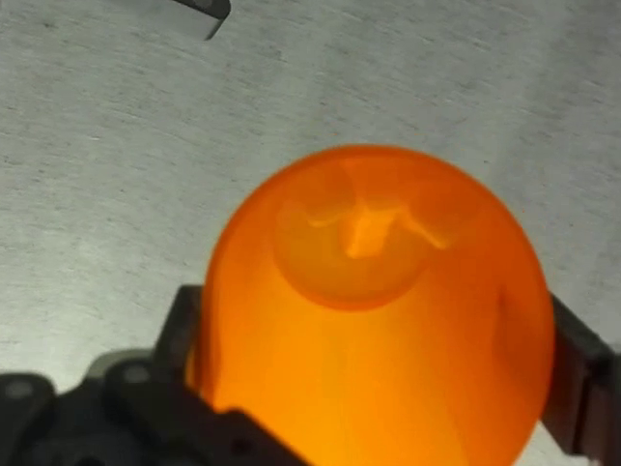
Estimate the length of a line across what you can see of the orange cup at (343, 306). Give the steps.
Real span ≈ 7.1 cm
Edges: (205, 278), (553, 350)
Apparent span = √((553 − 205)² + (350 − 278)²) = 355 px
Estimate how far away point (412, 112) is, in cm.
108.1
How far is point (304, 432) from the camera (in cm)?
15.5
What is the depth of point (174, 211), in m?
1.113
